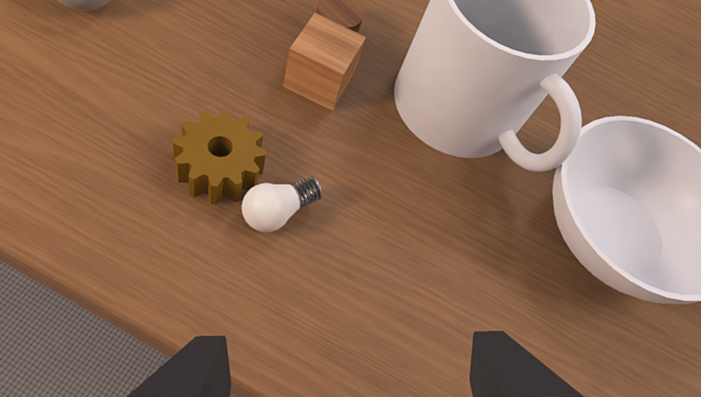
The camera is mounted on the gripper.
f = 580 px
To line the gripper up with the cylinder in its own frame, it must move 56 mm up.
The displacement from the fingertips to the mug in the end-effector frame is 74 mm right, 31 mm up and 181 mm forward.
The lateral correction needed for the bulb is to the left.
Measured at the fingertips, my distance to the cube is 219 mm.
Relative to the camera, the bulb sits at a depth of 293 mm.
